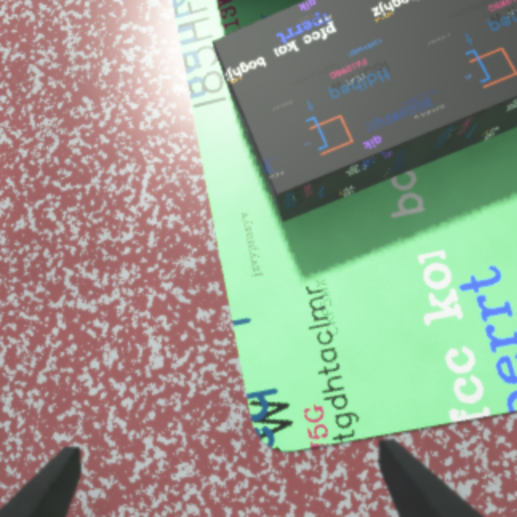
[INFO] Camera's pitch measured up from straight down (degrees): 12°
